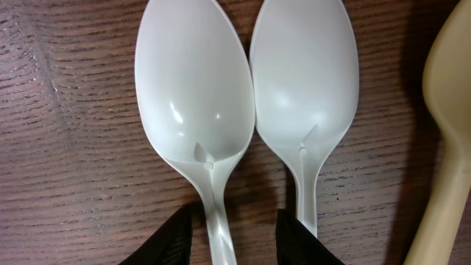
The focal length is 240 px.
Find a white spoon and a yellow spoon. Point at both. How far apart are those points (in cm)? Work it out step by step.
White spoon: at (303, 48), depth ~ 7.4 cm
Yellow spoon: at (447, 73), depth ~ 7.6 cm
Gap in the image plane ~ 4.7 cm
Depth gap = 7.6 - 7.4 = 0.2 cm
Distance = sqrt(gap in the image plane**2 + depth gap**2) = sqrt(4.7**2 + 0.2**2) = 4.7 cm
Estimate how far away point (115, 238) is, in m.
0.097
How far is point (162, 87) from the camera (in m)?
0.074
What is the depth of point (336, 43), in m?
0.075
